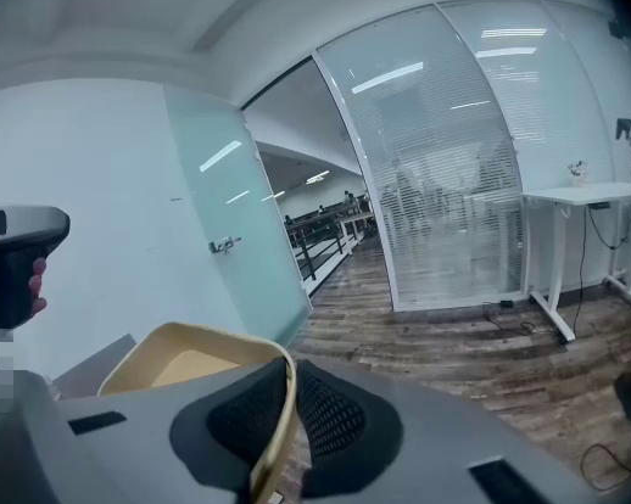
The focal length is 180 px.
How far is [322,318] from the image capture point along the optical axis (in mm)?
2038

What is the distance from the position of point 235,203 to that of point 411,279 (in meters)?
1.72

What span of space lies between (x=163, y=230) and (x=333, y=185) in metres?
4.26

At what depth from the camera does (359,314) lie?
188.8 centimetres

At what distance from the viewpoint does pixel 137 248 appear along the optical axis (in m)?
0.81

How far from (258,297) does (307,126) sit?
140.86 inches

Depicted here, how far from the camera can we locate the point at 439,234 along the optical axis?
143.3cm

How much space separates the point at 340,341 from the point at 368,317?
1.398 ft

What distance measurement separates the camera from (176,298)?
971 millimetres

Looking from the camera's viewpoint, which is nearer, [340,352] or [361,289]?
[340,352]

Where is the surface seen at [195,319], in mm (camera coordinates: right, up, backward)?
(-819, -460, -1058)

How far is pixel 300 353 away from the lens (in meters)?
1.50

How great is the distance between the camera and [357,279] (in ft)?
9.62

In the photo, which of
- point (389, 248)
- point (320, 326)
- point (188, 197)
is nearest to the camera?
point (188, 197)

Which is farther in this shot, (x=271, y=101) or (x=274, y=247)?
(x=271, y=101)

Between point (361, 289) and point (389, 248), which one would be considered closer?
point (389, 248)

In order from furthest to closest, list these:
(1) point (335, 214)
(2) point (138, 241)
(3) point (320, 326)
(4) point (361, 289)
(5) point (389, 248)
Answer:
(1) point (335, 214) > (4) point (361, 289) > (3) point (320, 326) > (5) point (389, 248) > (2) point (138, 241)

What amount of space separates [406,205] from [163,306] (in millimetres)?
1929

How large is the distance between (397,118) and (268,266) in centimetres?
172.9

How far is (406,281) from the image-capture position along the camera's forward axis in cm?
164.1

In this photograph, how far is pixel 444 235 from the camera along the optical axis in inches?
55.83

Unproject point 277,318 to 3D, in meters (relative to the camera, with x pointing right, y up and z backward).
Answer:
(-0.366, -0.648, -1.704)

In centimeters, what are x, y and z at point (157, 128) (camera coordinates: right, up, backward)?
(-117.1, 100.9, -100.1)
